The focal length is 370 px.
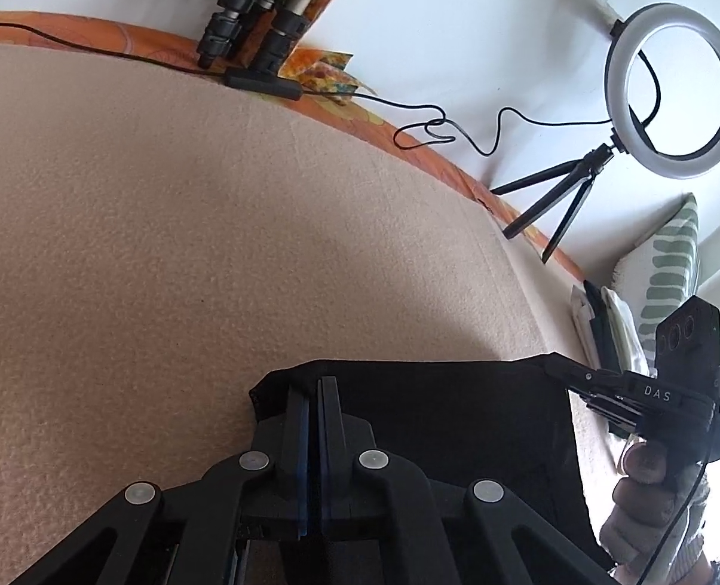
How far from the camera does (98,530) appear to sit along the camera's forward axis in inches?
1.66

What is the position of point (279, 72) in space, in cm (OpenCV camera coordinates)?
(-7.0, -20.6, 29.2)

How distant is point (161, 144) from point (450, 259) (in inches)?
9.04

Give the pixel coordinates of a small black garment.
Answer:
(438,420)

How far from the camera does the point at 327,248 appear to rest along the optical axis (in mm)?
205

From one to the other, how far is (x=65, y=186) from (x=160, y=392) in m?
0.105

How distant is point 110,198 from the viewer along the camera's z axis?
13.3cm

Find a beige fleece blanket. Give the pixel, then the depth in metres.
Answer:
[110, 254], 0.121 metres

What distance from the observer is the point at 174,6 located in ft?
0.753

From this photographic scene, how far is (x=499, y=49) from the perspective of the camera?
33.7 centimetres

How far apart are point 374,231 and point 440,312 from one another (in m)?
0.070

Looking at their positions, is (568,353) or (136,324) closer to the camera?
(136,324)

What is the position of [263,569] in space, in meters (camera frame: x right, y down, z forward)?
(-0.030, 0.096, 0.096)

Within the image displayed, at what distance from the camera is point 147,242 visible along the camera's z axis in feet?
0.444

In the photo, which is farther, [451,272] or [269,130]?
[451,272]

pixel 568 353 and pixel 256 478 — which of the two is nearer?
pixel 256 478

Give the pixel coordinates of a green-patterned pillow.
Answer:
(666, 266)

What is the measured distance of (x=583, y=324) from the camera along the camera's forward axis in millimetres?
443

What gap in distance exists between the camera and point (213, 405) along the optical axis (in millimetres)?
119

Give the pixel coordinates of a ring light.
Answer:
[675,80]

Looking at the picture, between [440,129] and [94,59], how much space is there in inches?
15.50
